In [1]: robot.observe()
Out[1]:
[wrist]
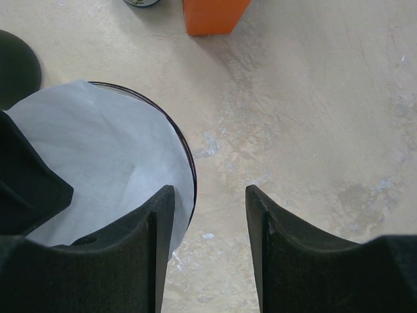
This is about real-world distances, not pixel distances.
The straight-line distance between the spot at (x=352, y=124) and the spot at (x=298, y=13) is 16 centimetres.
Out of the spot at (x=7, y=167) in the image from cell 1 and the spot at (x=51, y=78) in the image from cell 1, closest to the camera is the spot at (x=7, y=167) in the image from cell 1.
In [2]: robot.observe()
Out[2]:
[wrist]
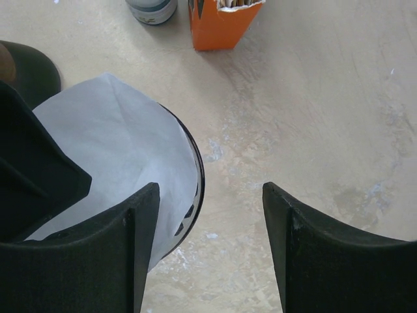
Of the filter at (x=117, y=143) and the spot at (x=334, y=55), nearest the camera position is the filter at (x=117, y=143).
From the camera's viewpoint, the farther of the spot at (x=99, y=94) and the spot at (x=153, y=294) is the spot at (x=153, y=294).
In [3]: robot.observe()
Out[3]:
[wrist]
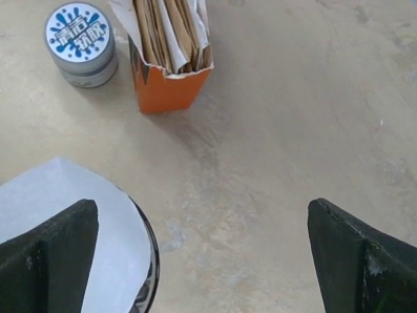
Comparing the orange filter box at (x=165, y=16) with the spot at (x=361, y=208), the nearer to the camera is the orange filter box at (x=165, y=16).
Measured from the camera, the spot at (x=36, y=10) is 46 centimetres away.
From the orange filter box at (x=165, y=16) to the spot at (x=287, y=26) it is 21 centimetres.
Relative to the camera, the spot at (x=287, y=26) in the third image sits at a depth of 50 centimetres.
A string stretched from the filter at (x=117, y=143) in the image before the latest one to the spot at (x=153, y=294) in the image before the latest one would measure 33 centimetres.
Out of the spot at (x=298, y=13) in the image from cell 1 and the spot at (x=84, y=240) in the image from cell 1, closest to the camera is the spot at (x=84, y=240) in the image from cell 1.
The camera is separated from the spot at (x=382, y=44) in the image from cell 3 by 51 centimetres.
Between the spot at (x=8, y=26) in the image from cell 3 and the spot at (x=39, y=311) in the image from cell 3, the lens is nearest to the spot at (x=39, y=311) in the image from cell 3.
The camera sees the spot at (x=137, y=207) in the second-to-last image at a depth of 11 centimetres.
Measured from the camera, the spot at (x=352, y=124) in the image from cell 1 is 36 centimetres away.
